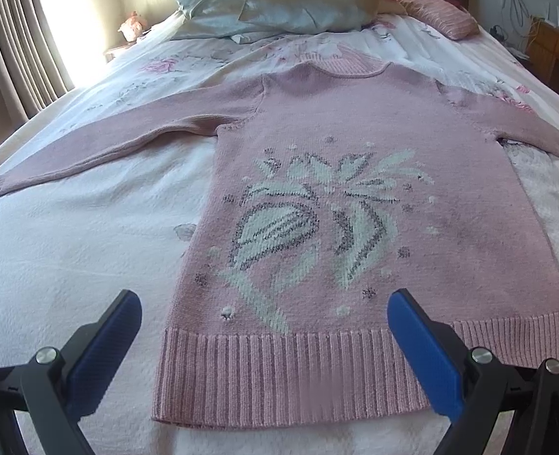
depth to the pink knitted sweater at pixel 361,183 (inches): 13.2
depth to the spot at 505,281 (inches): 9.8
depth to the spot at 98,426 (inches): 6.8
depth to the spot at 397,446 (inches): 6.9
depth to the spot at 416,217 (inches): 11.9
